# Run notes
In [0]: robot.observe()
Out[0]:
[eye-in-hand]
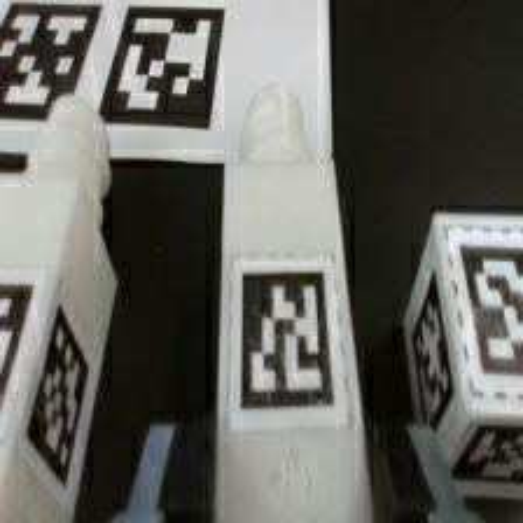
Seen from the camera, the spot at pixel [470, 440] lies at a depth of 8.4 centimetres.
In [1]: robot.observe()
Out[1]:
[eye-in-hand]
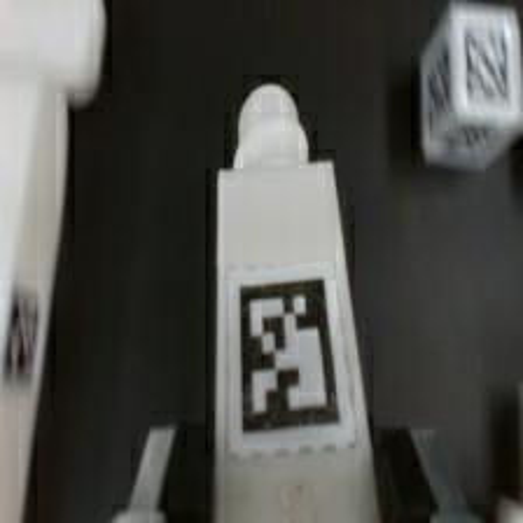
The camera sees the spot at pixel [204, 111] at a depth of 18.5 centimetres.
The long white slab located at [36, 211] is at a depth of 15.6 centimetres.
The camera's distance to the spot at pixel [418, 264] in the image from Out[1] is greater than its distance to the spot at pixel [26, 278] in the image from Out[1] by 3.0 centimetres.
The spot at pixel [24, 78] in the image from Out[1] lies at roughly 15.5 centimetres from the camera.
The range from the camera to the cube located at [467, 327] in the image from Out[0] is 8.4 centimetres.
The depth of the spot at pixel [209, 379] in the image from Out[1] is 17.1 centimetres.
